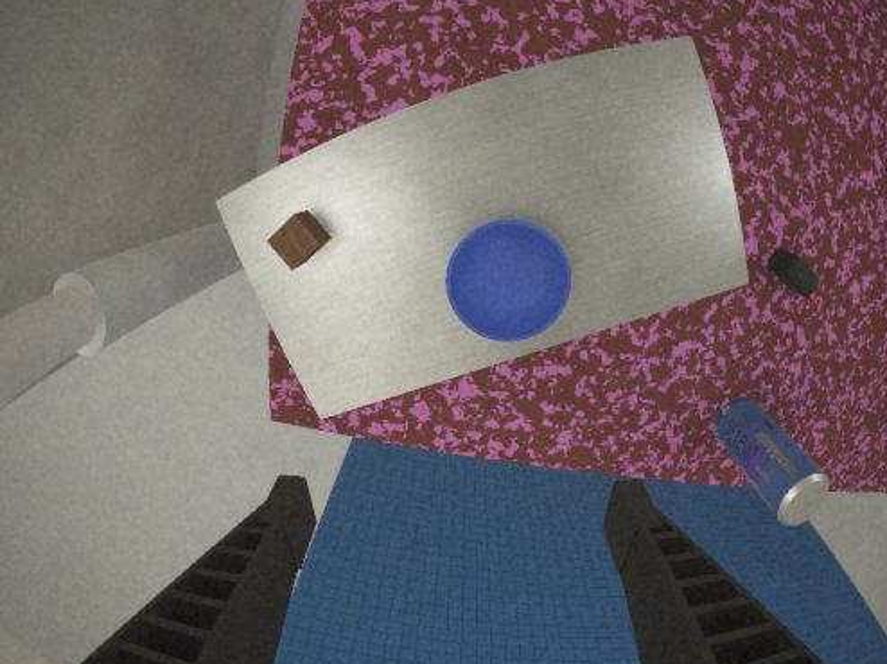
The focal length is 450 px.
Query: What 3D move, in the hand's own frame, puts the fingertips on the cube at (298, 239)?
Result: That's 118 mm to the left, 32 mm up and 226 mm forward.
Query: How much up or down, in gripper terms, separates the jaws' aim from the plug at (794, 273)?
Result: 23 mm up relative to the gripper axis.
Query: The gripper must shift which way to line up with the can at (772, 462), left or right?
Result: Should be right.
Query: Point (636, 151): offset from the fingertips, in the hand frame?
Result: 131 mm to the right, 99 mm up and 254 mm forward, gripper frame.
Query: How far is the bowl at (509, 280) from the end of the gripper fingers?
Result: Estimated at 252 mm.
